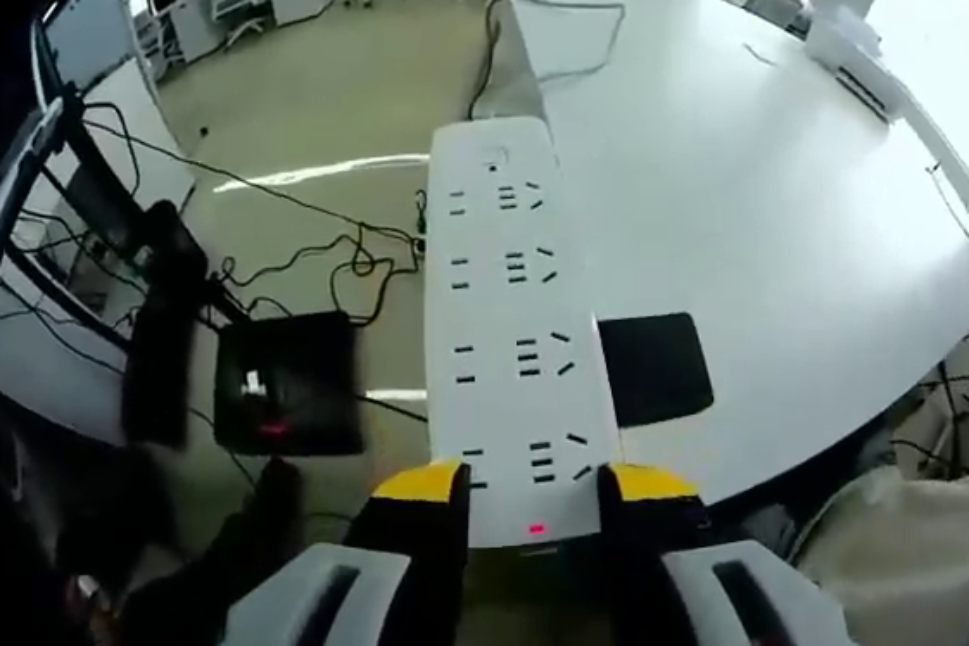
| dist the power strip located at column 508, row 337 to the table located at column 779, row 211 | 0.240 metres |
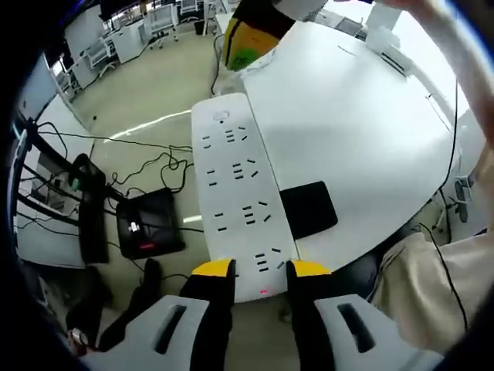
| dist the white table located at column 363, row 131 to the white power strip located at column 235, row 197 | 0.226 metres |
